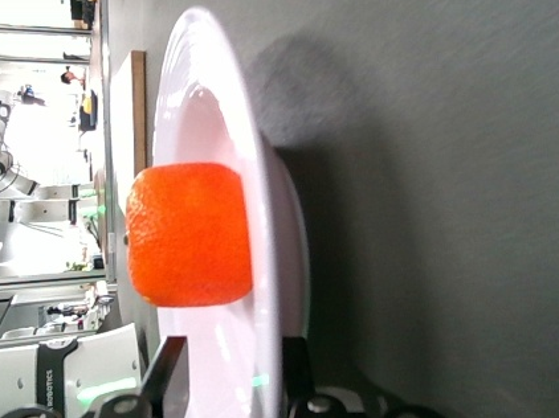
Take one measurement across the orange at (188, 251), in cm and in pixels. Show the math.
Physical size ≈ 5.2 cm
Endpoints: (181, 165), (193, 306)
Size in pixels = √((193 − 181)² + (306 − 165)²) = 142 px
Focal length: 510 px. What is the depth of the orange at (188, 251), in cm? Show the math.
Distance = focal length × physical size ÷ size in pixels = 510 × 5.2 ÷ 142 = 18.7 cm
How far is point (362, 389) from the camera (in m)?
0.152
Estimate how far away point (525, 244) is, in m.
0.095
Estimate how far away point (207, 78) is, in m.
0.208
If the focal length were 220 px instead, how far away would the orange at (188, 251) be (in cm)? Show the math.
Distance = focal length × physical size ÷ size in pixels = 220 × 5.2 ÷ 142 = 8.1 cm
